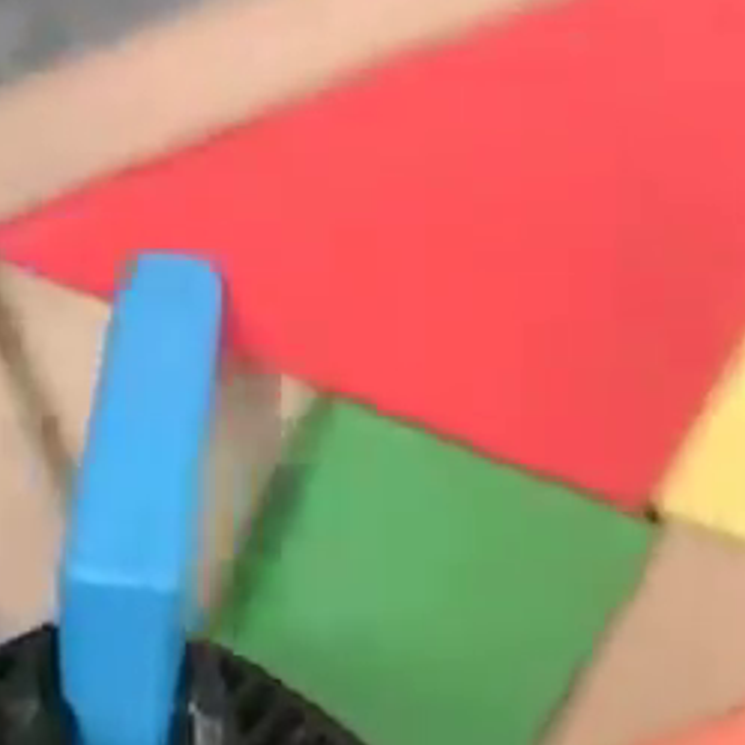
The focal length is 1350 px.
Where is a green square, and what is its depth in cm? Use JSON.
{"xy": [426, 599], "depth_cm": 13.5}
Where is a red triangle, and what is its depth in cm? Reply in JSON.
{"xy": [516, 255], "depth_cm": 12.6}
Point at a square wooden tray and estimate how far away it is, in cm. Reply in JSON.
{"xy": [130, 79], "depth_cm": 11.8}
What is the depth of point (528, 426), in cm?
13.1
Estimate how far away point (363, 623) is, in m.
0.14
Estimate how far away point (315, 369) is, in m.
0.13
